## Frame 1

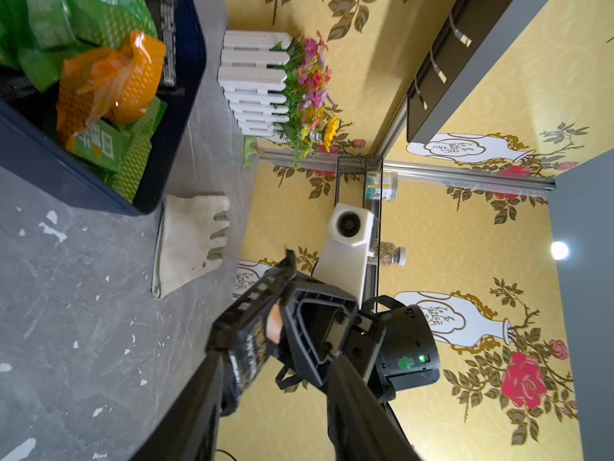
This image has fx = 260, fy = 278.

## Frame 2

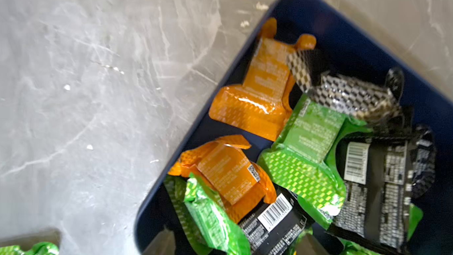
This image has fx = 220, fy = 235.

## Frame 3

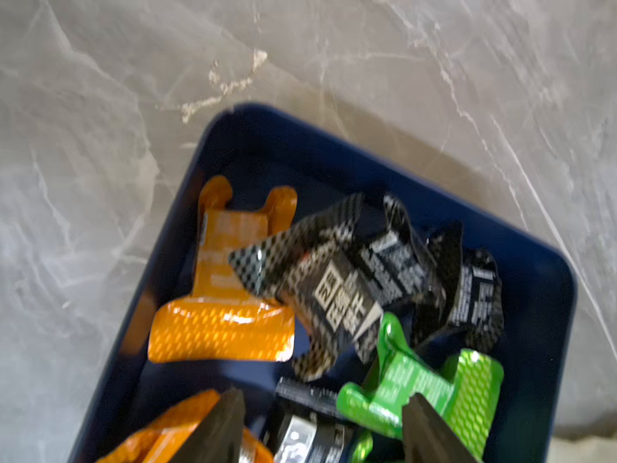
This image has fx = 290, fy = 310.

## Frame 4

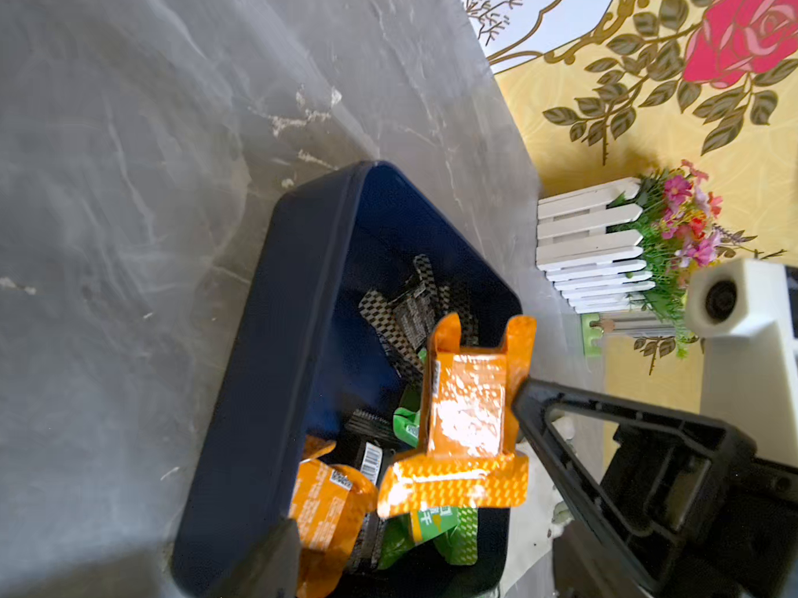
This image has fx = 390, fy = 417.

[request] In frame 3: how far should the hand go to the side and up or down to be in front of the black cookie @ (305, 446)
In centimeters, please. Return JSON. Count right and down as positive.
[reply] {"right_cm": -0.6, "down_cm": 6.1}
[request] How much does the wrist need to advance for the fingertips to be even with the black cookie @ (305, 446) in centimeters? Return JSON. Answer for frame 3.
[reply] {"answer_cm": 2.4}
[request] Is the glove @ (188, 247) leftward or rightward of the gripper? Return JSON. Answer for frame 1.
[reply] {"answer": "left"}
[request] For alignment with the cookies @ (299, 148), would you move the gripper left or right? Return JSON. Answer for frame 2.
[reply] {"answer": "right"}
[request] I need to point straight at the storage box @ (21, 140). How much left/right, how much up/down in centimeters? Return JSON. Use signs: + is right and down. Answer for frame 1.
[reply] {"right_cm": -11.6, "down_cm": -6.7}
